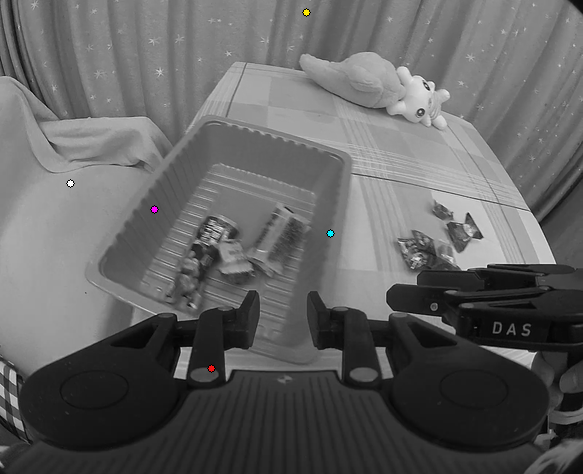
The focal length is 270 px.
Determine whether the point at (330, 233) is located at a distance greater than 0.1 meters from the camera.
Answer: yes
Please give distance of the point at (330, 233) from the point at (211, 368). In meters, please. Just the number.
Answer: 0.215
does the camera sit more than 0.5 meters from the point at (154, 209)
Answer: no
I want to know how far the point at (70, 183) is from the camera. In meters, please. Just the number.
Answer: 0.719
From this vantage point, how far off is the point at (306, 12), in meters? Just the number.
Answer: 0.568
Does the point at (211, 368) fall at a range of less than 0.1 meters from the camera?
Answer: yes
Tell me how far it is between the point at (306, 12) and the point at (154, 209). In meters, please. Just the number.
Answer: 0.681
